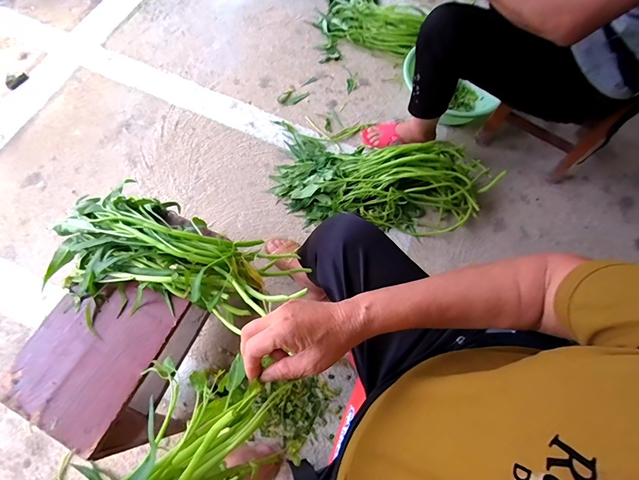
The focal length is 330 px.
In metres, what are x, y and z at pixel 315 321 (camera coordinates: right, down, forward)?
(-0.003, 0.076, 0.315)

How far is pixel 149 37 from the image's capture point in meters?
1.242

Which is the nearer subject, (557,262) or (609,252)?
(557,262)

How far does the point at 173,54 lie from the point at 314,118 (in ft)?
1.919

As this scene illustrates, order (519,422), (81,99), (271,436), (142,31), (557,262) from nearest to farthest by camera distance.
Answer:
(519,422) → (557,262) → (271,436) → (81,99) → (142,31)

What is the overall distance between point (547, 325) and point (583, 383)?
0.126m

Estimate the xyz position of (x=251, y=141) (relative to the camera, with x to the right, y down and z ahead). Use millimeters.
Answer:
(-221, -320, 1088)

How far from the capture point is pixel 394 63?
1.177 metres

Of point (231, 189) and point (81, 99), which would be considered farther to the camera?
point (81, 99)

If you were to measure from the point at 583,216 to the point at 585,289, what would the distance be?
965 millimetres

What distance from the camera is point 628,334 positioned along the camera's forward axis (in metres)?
0.239

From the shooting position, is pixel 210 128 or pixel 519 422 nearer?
pixel 519 422

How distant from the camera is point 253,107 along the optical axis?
1132 millimetres

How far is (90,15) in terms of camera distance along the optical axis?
127.7cm

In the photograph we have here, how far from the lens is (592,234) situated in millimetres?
1032

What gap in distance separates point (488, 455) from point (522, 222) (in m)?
0.970

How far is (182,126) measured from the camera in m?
1.106

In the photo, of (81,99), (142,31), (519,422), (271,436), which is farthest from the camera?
(142,31)

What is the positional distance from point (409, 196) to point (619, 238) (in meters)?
0.698

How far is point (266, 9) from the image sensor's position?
1.292m

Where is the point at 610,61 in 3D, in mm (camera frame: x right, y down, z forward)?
(590, -360, 677)

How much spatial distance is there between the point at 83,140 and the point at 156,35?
1.610ft

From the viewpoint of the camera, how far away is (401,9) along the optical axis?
1150mm
